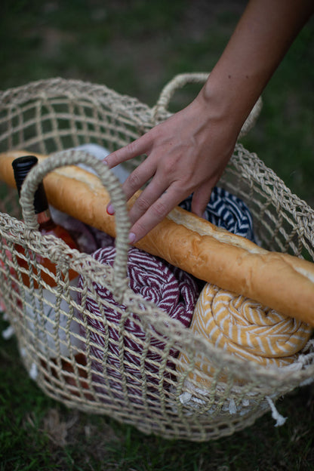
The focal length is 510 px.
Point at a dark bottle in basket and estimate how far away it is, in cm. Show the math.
Pixel: (44, 275)
Endpoints: (29, 155), (54, 356)
Span in pixels = √((54 − 29)² + (356 − 155)²) = 203 px
Physical span ≈ 27.4 cm
Distance = focal length × physical span ÷ span in pixels = 510 × 27.4 ÷ 203 = 68.8 cm
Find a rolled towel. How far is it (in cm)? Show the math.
Pixel: (136, 336)
Endpoints: (110, 389), (157, 257)
Span in pixels = √((157 − 110)² + (389 − 257)²) = 140 px
Physical span ≈ 17.5 cm
Distance = focal length × physical span ÷ span in pixels = 510 × 17.5 ÷ 140 = 63.8 cm
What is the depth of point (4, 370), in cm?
86.7
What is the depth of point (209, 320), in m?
0.59
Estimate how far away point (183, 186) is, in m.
0.62
